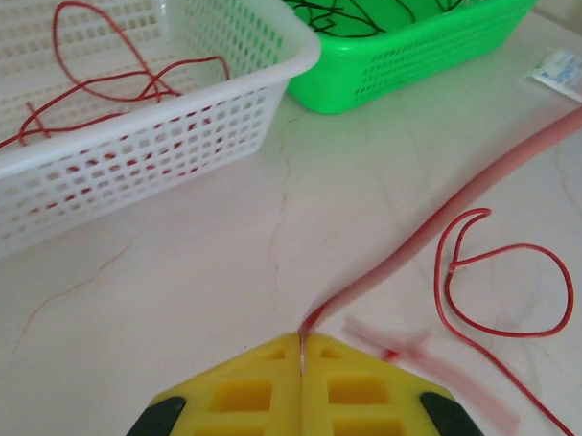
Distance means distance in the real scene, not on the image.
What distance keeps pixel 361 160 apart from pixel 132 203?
198mm

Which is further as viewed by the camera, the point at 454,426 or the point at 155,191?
the point at 155,191

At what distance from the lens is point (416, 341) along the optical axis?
9.68 inches

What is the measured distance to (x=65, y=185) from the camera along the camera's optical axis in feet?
0.73

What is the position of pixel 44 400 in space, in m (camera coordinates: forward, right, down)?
(0.215, -0.140, 0.103)

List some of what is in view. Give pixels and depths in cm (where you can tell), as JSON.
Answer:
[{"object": "table", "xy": [181, 302], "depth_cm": 25.3}, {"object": "red strand", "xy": [507, 166]}]

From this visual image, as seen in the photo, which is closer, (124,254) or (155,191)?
(124,254)

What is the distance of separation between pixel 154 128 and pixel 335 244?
0.491ft

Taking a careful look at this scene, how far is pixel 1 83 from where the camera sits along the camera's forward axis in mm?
354

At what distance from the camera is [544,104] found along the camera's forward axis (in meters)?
0.41

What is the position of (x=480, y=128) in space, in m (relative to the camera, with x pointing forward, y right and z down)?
(0.377, 0.193, -0.091)

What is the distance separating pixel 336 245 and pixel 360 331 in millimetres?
66

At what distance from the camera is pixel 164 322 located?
0.802 feet

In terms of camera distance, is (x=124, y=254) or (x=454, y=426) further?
(x=124, y=254)

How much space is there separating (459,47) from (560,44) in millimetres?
208

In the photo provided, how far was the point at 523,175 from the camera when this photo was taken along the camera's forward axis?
341 millimetres

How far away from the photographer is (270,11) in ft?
0.92

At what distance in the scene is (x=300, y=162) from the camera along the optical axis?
0.34 meters
